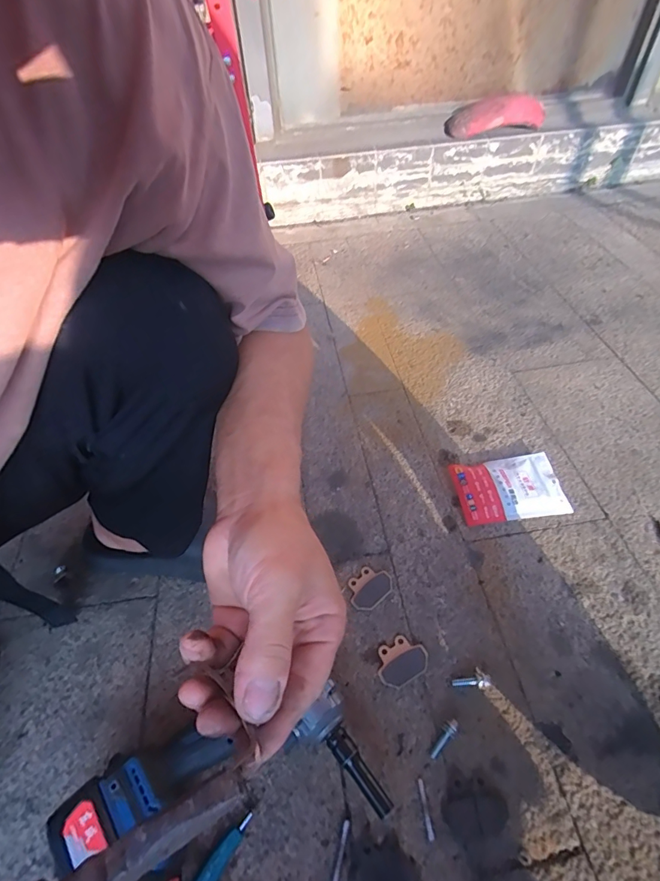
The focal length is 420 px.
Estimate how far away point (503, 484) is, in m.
0.594
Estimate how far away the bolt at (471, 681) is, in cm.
45.4
